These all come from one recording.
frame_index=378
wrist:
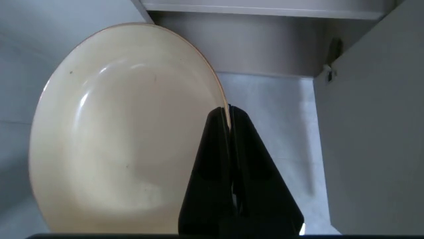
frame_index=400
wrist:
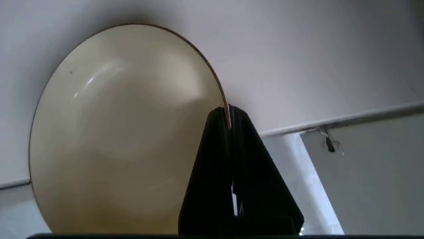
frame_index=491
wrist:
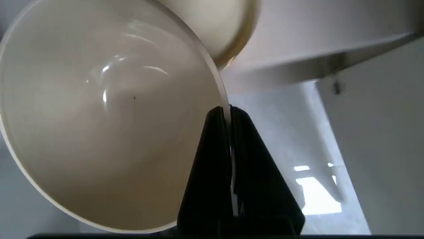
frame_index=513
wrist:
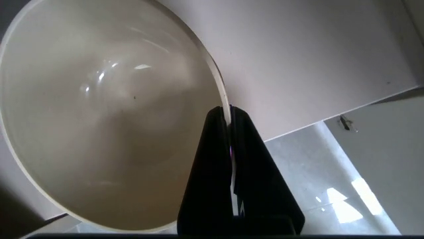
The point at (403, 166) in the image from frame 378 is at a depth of 32 centimetres.
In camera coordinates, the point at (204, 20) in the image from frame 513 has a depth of 21 centimetres.
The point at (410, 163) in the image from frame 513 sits 26 centimetres from the camera.
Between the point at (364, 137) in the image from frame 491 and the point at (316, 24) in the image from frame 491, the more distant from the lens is the point at (364, 137) in the image from frame 491.
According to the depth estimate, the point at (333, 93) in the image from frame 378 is 51 centimetres from the camera.
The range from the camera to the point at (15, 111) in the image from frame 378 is 60 centimetres.
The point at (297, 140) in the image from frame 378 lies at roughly 70 centimetres from the camera.
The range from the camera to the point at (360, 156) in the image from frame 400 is 29 centimetres.
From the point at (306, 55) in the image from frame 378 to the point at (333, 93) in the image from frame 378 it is 17 centimetres.
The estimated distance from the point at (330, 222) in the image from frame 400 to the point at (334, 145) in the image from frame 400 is 28 centimetres.
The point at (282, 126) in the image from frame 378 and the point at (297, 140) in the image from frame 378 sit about 7 centimetres from each other.
